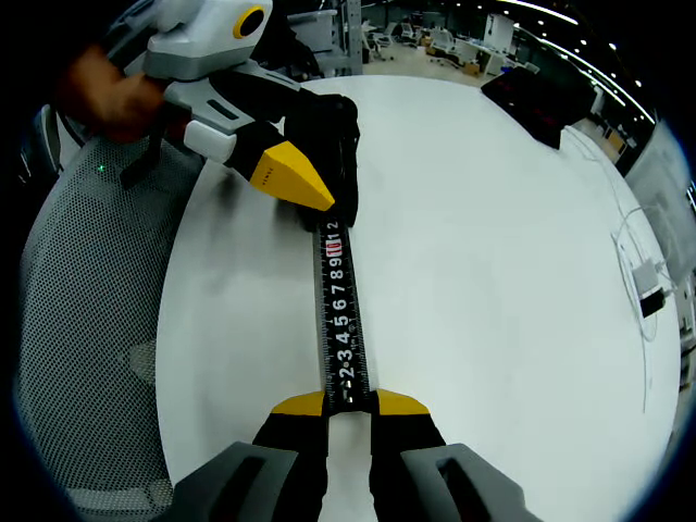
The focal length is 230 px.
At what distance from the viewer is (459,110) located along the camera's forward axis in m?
0.255

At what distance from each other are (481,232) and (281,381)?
185mm

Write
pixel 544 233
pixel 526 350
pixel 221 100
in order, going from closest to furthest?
pixel 221 100, pixel 526 350, pixel 544 233

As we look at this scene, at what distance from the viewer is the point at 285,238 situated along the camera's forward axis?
0.171m

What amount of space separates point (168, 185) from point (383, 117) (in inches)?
10.94

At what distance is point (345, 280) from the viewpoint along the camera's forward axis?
0.433ft

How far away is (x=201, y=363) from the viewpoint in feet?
0.438

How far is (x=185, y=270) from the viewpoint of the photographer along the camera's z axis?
166 millimetres

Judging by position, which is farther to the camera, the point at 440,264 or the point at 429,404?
the point at 440,264

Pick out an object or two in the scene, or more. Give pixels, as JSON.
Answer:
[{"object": "grey mesh chair", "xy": [87, 325]}, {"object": "case", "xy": [326, 137]}]

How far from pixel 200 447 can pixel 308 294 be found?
0.147 m

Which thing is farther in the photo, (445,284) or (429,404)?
(445,284)

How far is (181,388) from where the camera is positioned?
125 millimetres

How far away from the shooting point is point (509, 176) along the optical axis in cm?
19.2

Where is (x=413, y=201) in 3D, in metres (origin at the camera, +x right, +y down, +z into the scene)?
(0.053, -0.062, 0.180)

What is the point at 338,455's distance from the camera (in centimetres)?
10.9

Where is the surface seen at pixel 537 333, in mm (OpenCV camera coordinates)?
(144, 44, 130)

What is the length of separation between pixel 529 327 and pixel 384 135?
235mm
